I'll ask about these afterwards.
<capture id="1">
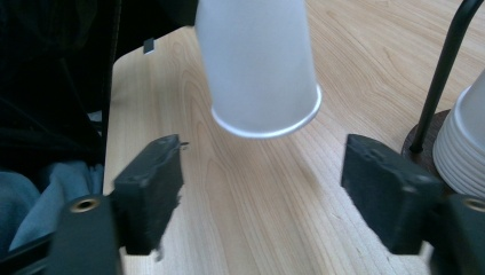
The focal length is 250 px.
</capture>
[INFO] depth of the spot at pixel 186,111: 31.1 centimeters
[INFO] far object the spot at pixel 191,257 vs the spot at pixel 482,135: the spot at pixel 191,257
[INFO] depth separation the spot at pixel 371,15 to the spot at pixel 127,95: 5.7 centimeters
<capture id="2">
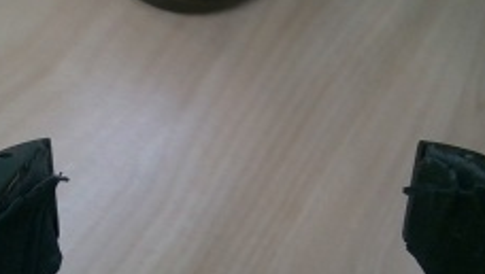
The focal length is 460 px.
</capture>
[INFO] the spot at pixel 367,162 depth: 24.0 centimeters
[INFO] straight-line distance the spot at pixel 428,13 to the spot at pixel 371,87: 6.7 centimeters
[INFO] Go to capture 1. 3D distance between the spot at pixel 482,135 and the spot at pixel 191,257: 20.6 centimeters
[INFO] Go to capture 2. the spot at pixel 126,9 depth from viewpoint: 24.1 centimeters
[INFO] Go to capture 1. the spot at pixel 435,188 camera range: 6.4 centimeters
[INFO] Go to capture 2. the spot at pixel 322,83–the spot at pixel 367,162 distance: 4.7 centimeters
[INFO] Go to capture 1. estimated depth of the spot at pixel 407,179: 6.6 centimeters
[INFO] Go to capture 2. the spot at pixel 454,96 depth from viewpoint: 26.8 centimeters
